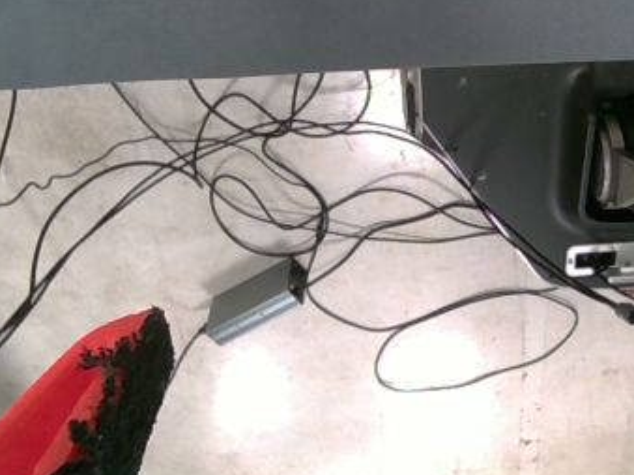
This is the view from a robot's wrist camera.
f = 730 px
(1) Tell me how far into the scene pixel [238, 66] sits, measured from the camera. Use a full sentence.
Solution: Looking through the camera, pixel [238, 66] is about 25.2 centimeters away.
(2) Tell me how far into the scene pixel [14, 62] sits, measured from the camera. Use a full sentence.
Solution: Looking through the camera, pixel [14, 62] is about 25.5 centimeters away.
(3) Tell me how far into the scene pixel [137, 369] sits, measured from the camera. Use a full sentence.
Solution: Looking through the camera, pixel [137, 369] is about 9.1 centimeters away.
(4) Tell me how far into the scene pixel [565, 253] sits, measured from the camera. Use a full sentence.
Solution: Looking through the camera, pixel [565, 253] is about 98.9 centimeters away.
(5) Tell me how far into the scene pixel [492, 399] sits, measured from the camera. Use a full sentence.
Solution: Looking through the camera, pixel [492, 399] is about 166.7 centimeters away.
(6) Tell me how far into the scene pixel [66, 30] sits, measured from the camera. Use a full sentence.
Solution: Looking through the camera, pixel [66, 30] is about 24.7 centimeters away.
